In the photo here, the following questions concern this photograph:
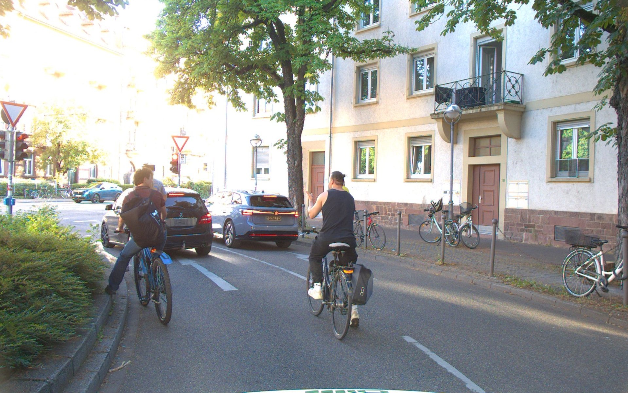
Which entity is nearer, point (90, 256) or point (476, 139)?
point (90, 256)

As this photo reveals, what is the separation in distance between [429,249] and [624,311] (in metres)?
6.86

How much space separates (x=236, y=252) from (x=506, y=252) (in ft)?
22.0

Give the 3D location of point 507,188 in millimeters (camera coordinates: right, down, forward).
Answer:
(5910, -133, 16546)

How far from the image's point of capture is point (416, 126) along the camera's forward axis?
20.0 meters

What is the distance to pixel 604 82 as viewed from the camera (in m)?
8.75

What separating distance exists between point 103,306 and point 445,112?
45.6ft

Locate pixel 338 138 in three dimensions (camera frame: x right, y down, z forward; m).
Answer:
(0.85, -2.30, 23.44)

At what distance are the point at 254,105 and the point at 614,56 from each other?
20.9m

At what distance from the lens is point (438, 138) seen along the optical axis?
753 inches

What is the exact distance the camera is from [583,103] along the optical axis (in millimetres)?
14205

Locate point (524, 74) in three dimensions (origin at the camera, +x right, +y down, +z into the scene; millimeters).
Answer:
(6223, -3430, 16043)

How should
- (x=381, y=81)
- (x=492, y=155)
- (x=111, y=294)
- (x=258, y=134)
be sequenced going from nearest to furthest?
(x=111, y=294), (x=492, y=155), (x=381, y=81), (x=258, y=134)

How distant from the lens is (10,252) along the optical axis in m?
5.88

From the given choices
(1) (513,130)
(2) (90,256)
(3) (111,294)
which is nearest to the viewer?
(3) (111,294)

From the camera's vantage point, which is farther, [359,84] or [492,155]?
[359,84]

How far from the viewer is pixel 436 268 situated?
1101cm

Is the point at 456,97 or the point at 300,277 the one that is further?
the point at 456,97

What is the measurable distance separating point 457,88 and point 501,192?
3.92 meters

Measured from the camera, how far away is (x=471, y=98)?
1679 cm

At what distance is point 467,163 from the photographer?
17.9 metres

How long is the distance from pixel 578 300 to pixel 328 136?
16.9m

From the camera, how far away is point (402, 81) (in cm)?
2059
